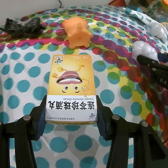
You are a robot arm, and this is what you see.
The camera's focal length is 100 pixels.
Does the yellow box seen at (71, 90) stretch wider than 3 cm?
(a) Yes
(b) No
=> (a) Yes
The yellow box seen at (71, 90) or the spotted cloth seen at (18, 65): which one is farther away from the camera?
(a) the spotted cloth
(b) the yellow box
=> (a) the spotted cloth
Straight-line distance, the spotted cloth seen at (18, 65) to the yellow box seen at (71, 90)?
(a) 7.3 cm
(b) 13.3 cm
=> (b) 13.3 cm
